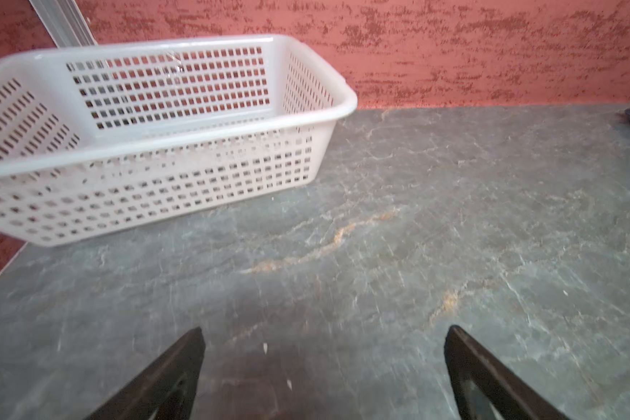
**Question:** I need to line up with the white basket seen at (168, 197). How far sideways in centimeters? Just the number. Positive means right.
**Answer:** -14.7

**Question:** How far does the hand need to go straight ahead to be even with the white basket in centimeters? Just the number.
**Answer:** 15.1

